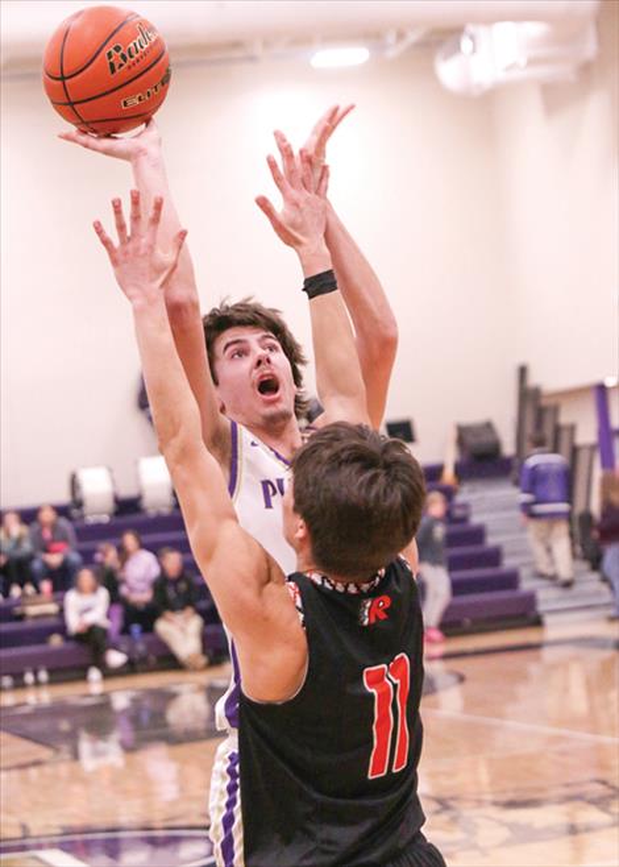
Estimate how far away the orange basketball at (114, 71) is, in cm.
333.6
